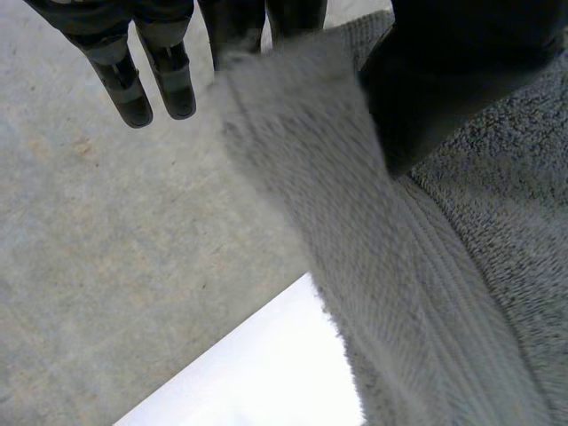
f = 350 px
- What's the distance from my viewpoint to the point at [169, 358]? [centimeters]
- 60.7cm
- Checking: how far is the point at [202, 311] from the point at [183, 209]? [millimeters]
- 189mm
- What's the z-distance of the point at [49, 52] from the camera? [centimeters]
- 55.1cm
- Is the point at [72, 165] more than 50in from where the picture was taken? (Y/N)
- N
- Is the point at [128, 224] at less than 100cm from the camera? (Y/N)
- Y
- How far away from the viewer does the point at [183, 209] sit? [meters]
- 0.626m
